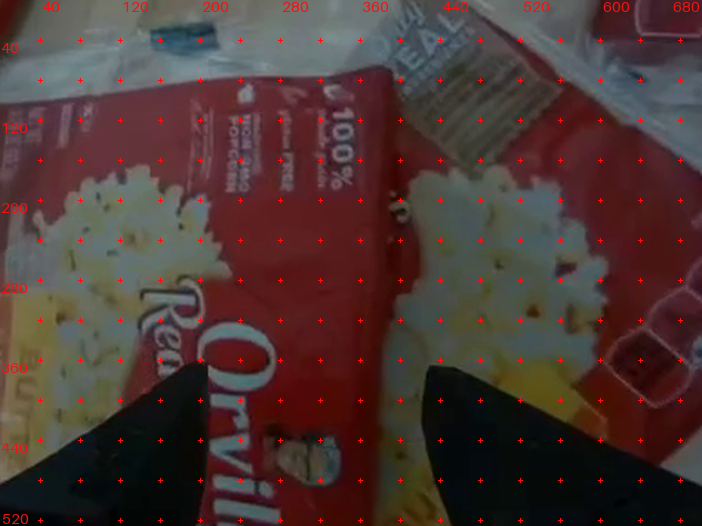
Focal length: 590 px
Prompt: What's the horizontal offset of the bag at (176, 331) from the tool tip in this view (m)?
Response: 0.03 m left

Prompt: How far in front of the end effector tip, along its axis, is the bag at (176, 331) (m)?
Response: ~0.02 m

